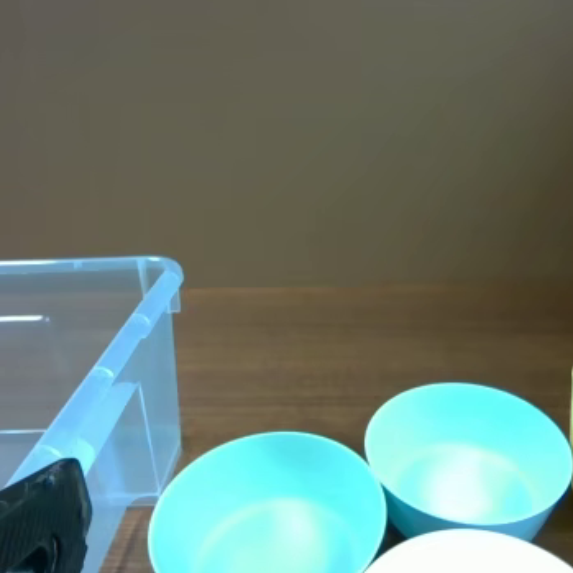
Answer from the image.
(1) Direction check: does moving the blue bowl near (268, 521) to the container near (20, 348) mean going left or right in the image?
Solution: left
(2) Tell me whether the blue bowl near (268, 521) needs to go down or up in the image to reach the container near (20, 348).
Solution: up
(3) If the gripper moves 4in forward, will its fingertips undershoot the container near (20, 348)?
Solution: Yep
